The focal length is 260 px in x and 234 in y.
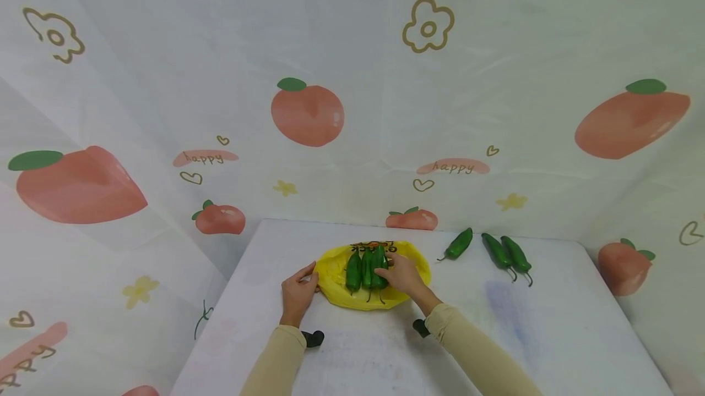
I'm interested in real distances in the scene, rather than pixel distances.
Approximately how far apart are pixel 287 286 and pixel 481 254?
541 millimetres

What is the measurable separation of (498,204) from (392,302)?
0.39 metres

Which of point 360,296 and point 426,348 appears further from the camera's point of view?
point 360,296

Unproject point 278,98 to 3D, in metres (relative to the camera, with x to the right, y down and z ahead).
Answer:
(-0.153, -0.218, 0.507)

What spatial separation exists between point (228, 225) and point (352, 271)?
42.9cm

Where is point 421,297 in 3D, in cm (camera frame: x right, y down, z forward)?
(13.0, 21.8, 50.8)

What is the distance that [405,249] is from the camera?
0.73m

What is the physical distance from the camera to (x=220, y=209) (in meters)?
0.78

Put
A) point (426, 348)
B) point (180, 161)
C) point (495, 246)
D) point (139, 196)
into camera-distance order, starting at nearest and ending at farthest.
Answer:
point (139, 196) < point (426, 348) < point (180, 161) < point (495, 246)

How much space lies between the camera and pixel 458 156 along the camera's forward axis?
570mm

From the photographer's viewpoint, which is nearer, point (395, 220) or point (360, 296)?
point (360, 296)

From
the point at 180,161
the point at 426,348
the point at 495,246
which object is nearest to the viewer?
the point at 426,348

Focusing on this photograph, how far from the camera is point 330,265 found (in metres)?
0.71

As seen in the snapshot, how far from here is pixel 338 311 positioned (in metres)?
0.63

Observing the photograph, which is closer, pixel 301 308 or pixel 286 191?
pixel 301 308

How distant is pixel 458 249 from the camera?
2.373ft

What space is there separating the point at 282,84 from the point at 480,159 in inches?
17.60

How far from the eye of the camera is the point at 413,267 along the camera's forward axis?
0.58m

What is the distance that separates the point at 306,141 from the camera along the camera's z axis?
0.59 meters

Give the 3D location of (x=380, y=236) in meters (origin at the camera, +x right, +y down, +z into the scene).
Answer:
(0.080, 0.141, 0.837)

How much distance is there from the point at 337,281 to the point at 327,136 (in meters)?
0.41

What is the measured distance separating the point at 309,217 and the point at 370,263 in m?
0.27

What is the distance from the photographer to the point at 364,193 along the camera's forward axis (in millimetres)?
712
